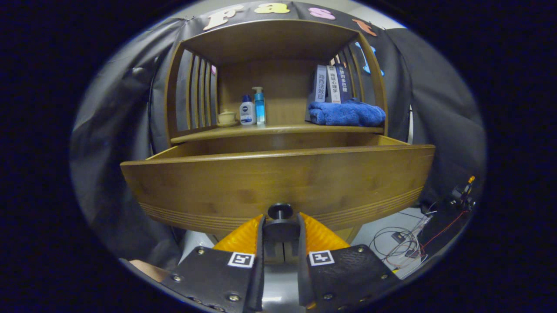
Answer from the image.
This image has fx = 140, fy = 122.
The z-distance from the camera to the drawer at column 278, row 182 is 14.5 cm.
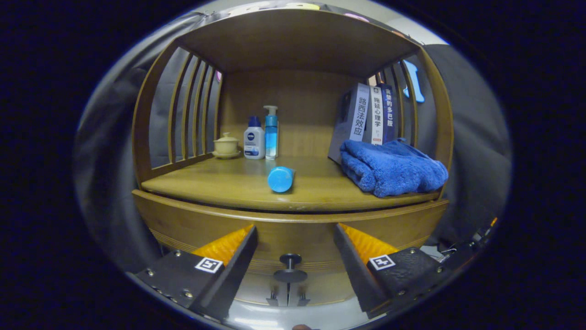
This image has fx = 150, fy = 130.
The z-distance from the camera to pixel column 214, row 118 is 44.3 cm.
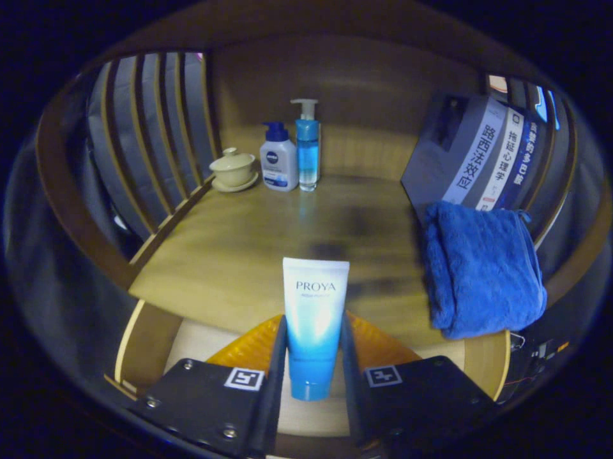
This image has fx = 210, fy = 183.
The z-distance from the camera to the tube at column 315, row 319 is 11.8 cm.
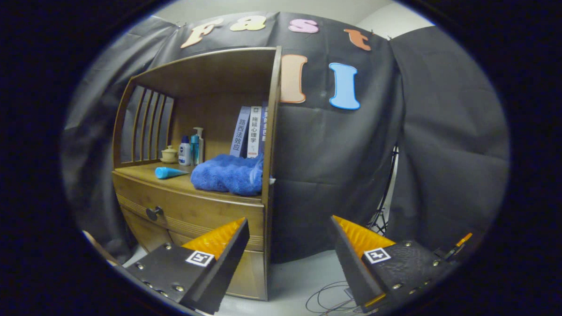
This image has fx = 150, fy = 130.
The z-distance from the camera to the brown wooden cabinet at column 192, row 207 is 27.7 cm.
